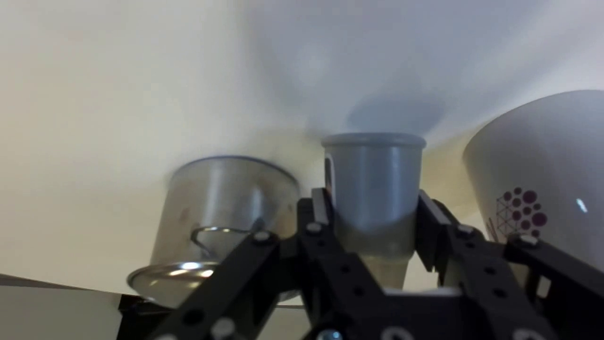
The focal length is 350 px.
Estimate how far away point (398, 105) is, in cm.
17.2
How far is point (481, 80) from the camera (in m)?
0.158
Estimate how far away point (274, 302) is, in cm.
12.1
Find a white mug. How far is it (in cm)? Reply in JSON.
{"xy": [542, 174], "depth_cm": 15.1}
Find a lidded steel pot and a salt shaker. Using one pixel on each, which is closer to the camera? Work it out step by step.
Lidded steel pot: pixel (221, 203), depth: about 18.8 cm
Salt shaker: pixel (378, 183), depth: about 14.1 cm
Comparison: 14.1 < 18.8
Closer: salt shaker
